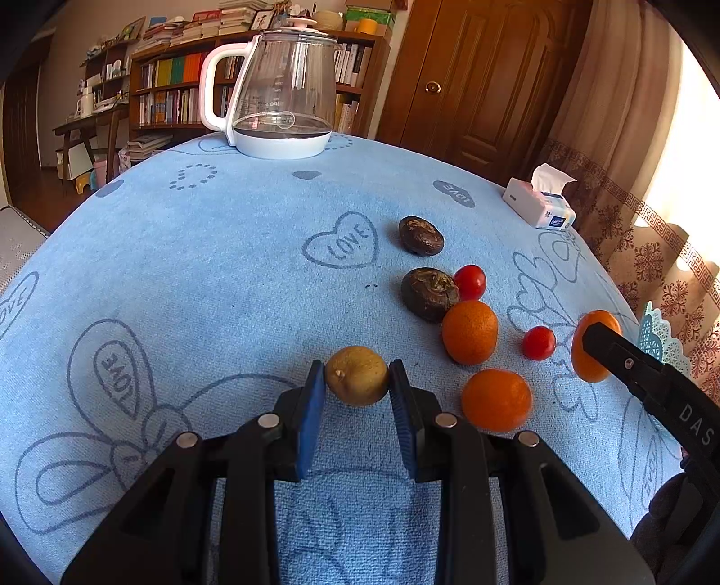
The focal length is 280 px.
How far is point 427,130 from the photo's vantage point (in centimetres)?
115.1

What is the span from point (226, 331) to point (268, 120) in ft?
0.945

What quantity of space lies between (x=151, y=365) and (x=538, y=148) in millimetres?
1555

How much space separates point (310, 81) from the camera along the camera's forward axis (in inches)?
11.06

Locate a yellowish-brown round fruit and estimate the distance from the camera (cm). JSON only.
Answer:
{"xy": [356, 375], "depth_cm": 10.8}

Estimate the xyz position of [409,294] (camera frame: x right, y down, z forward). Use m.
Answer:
(0.034, -0.002, 0.180)

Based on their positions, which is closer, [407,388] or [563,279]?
[407,388]

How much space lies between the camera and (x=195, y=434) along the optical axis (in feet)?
0.209

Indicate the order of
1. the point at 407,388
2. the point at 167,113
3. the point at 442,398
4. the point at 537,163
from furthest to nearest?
the point at 167,113, the point at 537,163, the point at 442,398, the point at 407,388

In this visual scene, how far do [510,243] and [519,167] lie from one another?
1.213 m

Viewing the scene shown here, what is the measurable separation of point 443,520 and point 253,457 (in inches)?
1.95

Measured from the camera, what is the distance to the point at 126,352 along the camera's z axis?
11.1 cm

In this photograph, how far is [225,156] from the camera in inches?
11.57

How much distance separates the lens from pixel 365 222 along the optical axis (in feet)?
0.809

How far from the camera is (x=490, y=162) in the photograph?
3.820 feet

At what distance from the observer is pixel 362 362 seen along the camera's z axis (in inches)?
4.37

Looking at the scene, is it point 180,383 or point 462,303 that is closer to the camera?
point 180,383

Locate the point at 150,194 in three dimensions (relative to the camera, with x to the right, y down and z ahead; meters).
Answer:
(-0.205, -0.102, 0.204)
